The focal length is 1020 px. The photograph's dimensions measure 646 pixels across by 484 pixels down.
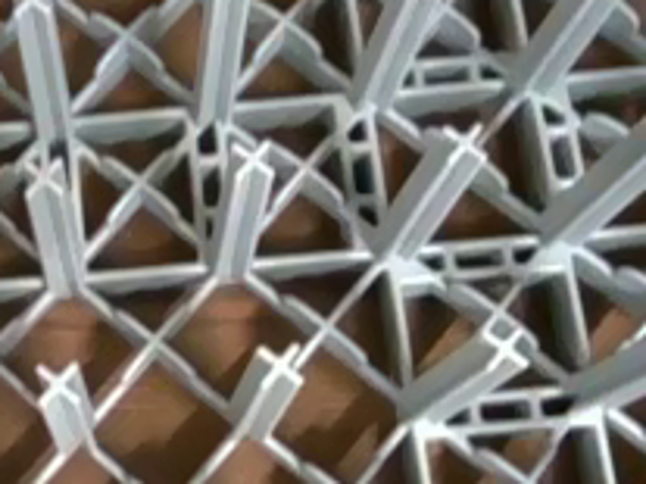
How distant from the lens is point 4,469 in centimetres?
31.0

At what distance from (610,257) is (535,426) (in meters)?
0.068

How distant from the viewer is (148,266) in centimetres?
33.4

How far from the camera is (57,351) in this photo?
1.068 feet

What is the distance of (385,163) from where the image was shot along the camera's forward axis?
0.357m

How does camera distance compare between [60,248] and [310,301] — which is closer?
[60,248]

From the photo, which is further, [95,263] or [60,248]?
[95,263]

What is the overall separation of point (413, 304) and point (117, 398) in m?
0.103

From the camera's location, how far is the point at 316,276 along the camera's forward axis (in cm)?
34.4

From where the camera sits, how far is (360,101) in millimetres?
350

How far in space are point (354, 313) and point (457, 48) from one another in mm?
100

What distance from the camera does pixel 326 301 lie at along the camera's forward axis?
1.119 feet

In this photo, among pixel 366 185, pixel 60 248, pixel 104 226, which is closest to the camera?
pixel 60 248

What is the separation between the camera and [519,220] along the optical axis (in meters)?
0.355

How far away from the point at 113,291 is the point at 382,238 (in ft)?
0.285

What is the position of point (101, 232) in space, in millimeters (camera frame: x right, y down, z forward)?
(-71, -3, 324)

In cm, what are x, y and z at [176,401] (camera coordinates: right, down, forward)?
(-4.8, 5.2, 32.7)

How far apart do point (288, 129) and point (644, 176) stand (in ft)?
0.378

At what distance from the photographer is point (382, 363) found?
13.30 inches

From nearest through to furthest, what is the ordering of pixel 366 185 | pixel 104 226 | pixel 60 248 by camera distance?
pixel 60 248 < pixel 104 226 < pixel 366 185

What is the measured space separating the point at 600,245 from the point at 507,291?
35 mm

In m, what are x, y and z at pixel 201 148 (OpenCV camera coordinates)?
(-0.042, -0.032, 0.351)
